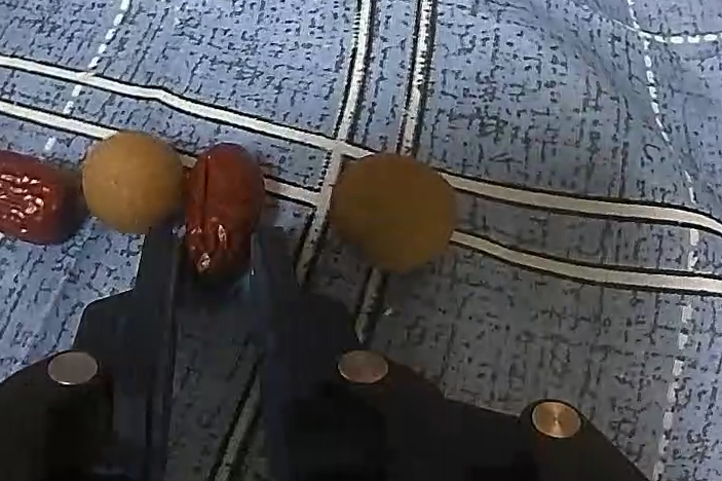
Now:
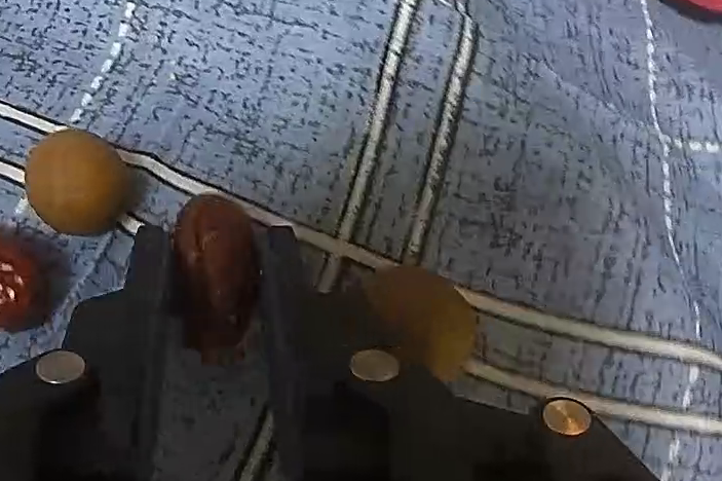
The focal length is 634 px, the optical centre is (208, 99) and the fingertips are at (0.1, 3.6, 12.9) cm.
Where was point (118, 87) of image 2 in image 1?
[129, 35]
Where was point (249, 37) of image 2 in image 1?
out of view
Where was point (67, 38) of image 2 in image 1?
[81, 0]
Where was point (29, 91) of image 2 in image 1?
[50, 48]
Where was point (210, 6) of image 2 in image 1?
out of view
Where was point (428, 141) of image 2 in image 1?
[410, 46]
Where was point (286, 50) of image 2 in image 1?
out of view
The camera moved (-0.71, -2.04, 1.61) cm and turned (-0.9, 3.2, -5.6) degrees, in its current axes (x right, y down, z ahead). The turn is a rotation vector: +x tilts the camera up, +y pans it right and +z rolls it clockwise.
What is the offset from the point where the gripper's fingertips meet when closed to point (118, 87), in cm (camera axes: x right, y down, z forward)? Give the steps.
Same point in image 1: (129, 35)
Lens distortion: small
Without the rotation = (129, 35) rotated by (0.9, -3.2, 5.6) degrees = (100, 15)
Parallax in y = 15 - 87 = -72 px
Pixels from centre = 15 - 99 = -84 px
Depth = (focal length × move down - pixels from centre × move ahead) / parallax = (634 × (-2.04) - (-84) × 1.61) / (-72) = (-1293.36 - (-135.24)) / (-72) = -1158.12 / (-72) = 16.1 cm
Right of the camera = (x - centre x) × depth / focal length = (118 - 208) × 16.1 / 634 = -2.3 cm
Down from the camera = (y - centre y) × depth / focal length = (87 - 99) × 16.1 / 634 = -0.3 cm
Offset = (right, down, depth) - fingertips = (-2.3, -0.3, 16.1) - (0.1, 3.6, 12.9) = (-2.4, -3.9, 3.2) cm
Between the fingers? no
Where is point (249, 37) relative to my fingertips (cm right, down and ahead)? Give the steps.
Same point in image 1: out of view, so can't triangulate
Depth by eye ≈ 15.6 cm
Right of the camera = (x - centre x) × depth / focal length = (249 - 208) × 15.6 / 634 = 1.0 cm
Down from the camera = (y - centre y) × depth / focal length = (37 - 99) × 15.6 / 634 = -1.5 cm
Offset = (right, down, depth) - fingertips = (1.0, -1.5, 15.6) - (0.1, 3.6, 12.9) = (0.9, -5.1, 2.7) cm
Between the fingers? no
